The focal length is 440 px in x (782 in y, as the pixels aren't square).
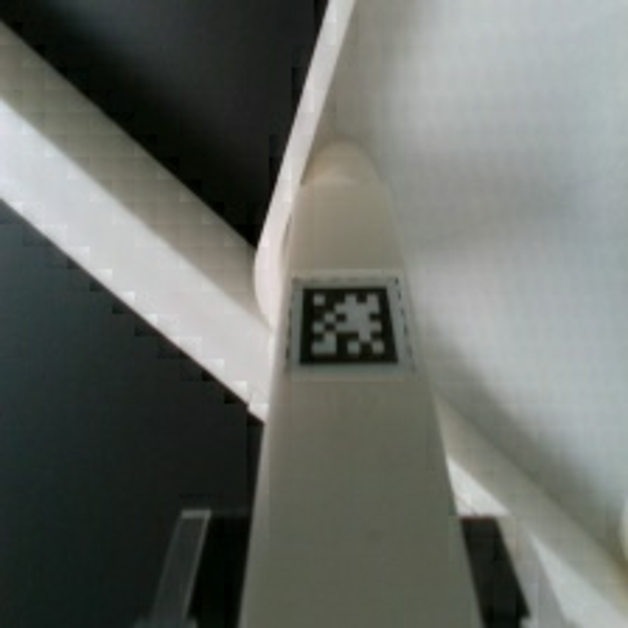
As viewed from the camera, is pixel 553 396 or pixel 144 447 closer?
pixel 553 396

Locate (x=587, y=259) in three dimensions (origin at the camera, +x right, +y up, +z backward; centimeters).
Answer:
(10.3, 1.1, -17.1)

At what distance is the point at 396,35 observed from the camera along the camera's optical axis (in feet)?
0.509

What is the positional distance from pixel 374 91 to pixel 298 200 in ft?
0.140

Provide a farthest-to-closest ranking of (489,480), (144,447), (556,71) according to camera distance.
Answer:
1. (144,447)
2. (489,480)
3. (556,71)

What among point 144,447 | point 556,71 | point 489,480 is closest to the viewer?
point 556,71

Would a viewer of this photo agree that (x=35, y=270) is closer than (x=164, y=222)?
No

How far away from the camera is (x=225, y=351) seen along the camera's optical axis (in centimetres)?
16.6

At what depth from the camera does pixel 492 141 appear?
0.533ft

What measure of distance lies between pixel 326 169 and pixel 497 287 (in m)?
0.077

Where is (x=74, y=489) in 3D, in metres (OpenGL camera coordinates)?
(-0.124, -0.051, -0.225)

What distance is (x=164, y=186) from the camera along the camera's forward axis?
6.77 inches

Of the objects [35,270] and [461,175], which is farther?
[35,270]

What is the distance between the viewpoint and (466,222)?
171 mm

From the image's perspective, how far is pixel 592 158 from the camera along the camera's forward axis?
0.529 feet

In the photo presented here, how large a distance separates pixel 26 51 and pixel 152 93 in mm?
47

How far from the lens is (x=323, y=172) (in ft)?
0.483

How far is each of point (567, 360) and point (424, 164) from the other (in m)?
0.077

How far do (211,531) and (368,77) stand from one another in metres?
0.109

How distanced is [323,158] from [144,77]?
7.2 centimetres

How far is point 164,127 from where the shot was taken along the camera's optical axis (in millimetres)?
173

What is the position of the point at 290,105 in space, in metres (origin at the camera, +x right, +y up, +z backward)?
(-0.011, 0.043, -0.167)

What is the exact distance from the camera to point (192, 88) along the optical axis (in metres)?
0.169
